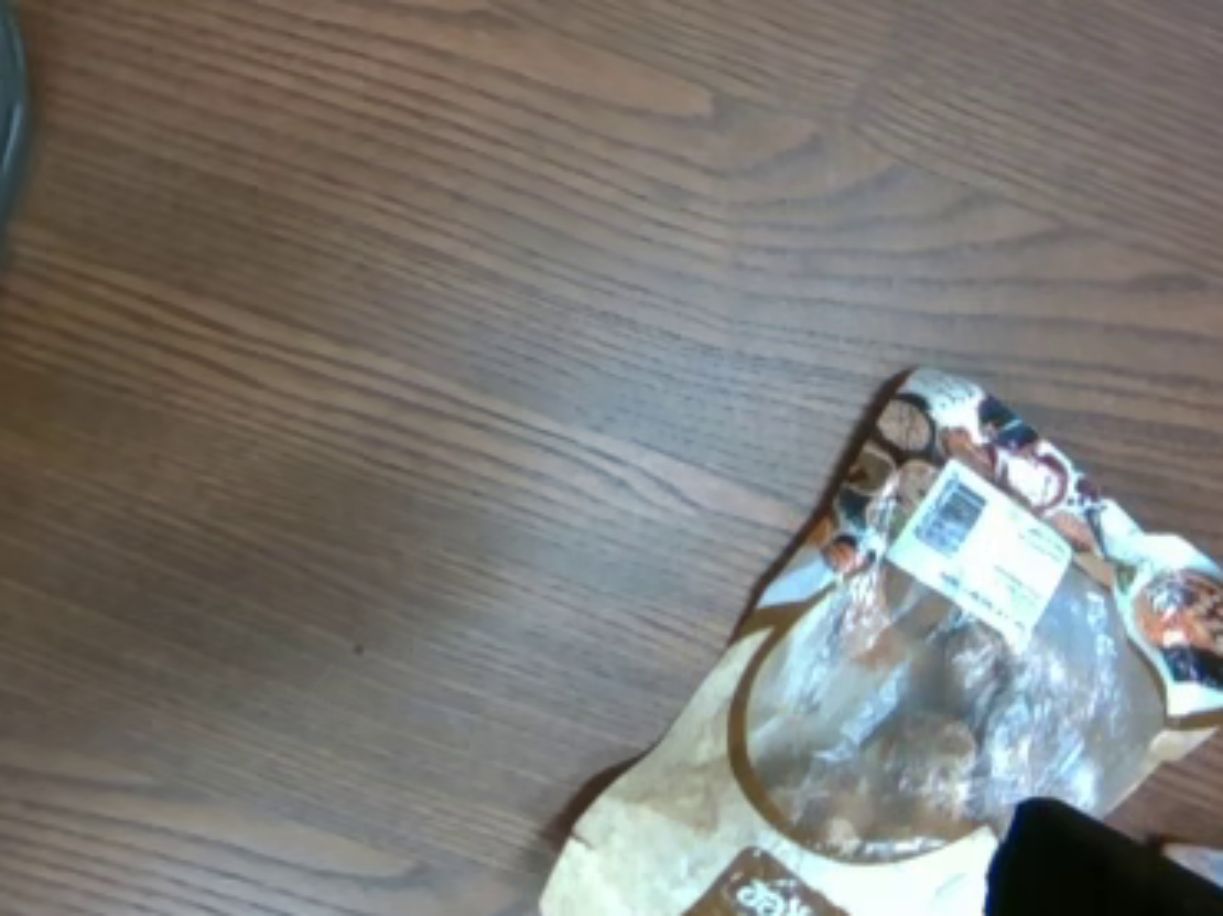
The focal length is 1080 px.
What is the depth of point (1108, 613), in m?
0.346
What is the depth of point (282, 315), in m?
0.363
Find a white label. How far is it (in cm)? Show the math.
Position in the image: (980, 550)
Endpoints: (921, 508), (1050, 600)
Apparent span = sqrt((1050 - 921)^2 + (600 - 508)^2) = 158 px
Real span ≈ 4.9 cm
Depth = focal length * real span / apparent span = 1080 * 4.9 / 158 = 33.5 cm
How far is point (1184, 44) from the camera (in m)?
0.372
